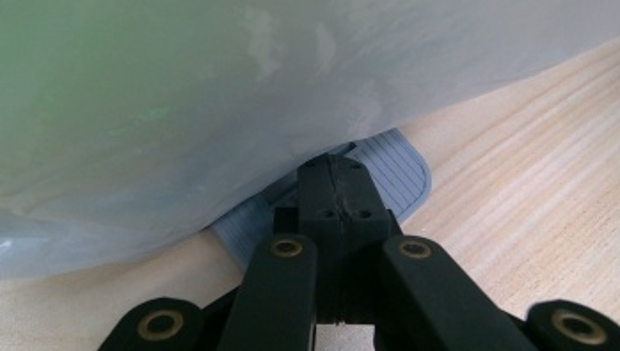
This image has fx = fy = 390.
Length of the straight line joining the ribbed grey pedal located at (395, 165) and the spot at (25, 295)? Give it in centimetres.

11 cm

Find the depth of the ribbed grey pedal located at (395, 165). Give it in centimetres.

11 cm

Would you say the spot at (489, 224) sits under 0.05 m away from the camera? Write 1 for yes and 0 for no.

0

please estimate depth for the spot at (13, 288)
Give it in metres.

0.10 m

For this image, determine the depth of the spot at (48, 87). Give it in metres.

0.11 m

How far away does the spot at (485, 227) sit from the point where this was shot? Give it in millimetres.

130 mm

